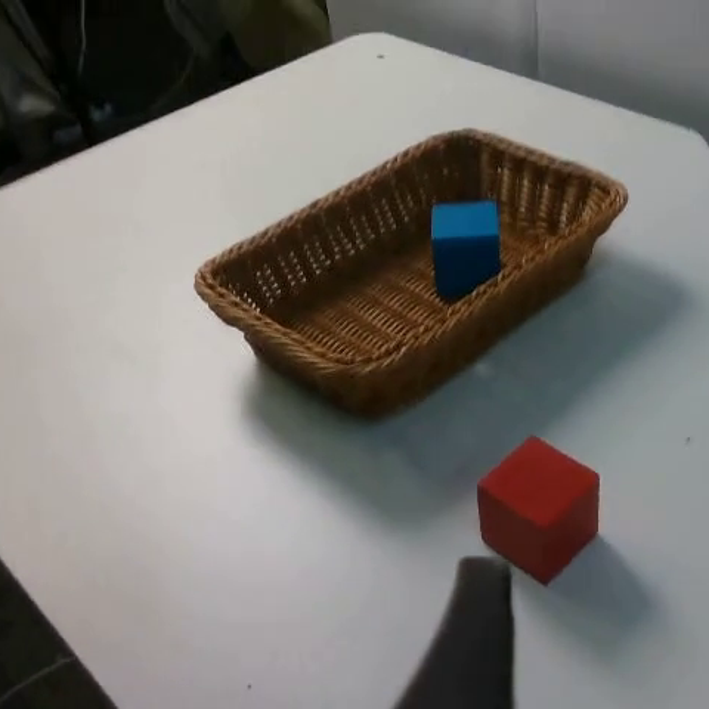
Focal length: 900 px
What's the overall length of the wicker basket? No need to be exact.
30 cm

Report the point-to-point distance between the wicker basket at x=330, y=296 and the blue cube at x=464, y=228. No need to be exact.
12 cm

